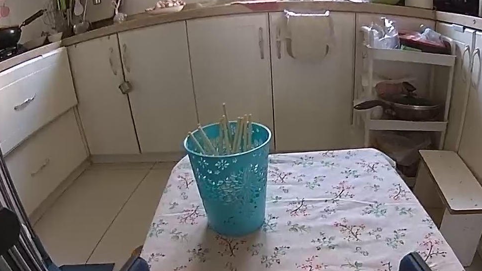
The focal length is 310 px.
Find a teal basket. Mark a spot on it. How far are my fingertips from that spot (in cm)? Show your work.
Where the fingertips would meet: at (278, 257), depth: about 12.9 cm
Teal basket: at (231, 184), depth: about 43.8 cm
Forward = object depth - fingertip depth = 43.8 - 12.9 = 30.9 cm
Right of the fingertips: about -6.4 cm
Down from the fingertips: about -2.0 cm
Distance = sqrt(forward^2 + right^2 + down^2) = sqrt(30.9^2 + (-6.4)^2 + (-2.0)^2) = 31.6 cm
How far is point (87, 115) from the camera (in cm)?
144.6
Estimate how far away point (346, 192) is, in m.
0.590
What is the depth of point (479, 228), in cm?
80.6
